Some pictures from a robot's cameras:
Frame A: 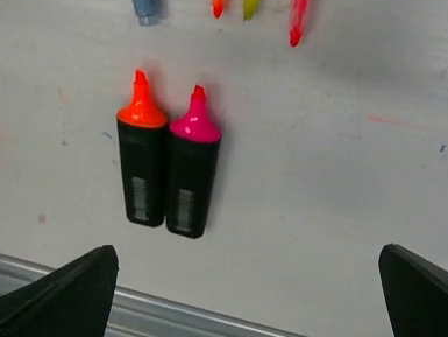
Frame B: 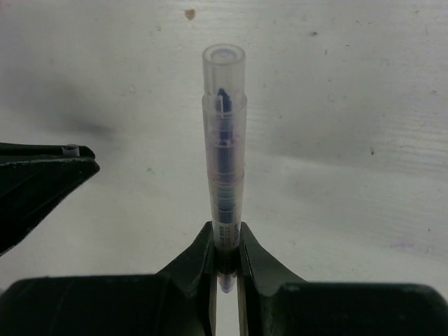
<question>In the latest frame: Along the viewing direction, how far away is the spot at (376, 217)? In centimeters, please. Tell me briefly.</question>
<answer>Along the camera's viewing axis, the spot at (376, 217) is 17.9 centimeters out.</answer>
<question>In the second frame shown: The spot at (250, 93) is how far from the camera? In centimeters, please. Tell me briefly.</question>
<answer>The distance between the lens and the spot at (250, 93) is 16.7 centimeters.</answer>
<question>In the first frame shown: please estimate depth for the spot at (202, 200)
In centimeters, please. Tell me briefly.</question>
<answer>The spot at (202, 200) sits 26.0 centimeters from the camera.</answer>
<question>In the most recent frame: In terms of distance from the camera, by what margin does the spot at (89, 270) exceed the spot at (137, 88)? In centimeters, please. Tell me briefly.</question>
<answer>The spot at (89, 270) sits deeper in the scene than the spot at (137, 88), by 16.7 centimeters.</answer>
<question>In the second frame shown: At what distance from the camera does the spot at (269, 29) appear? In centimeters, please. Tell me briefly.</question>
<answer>The camera sees the spot at (269, 29) at a depth of 14.7 centimeters.</answer>
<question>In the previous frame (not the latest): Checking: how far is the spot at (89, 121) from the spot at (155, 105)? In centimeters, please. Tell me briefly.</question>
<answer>Taking depth into account, the spot at (89, 121) and the spot at (155, 105) are 4.7 centimeters apart.</answer>
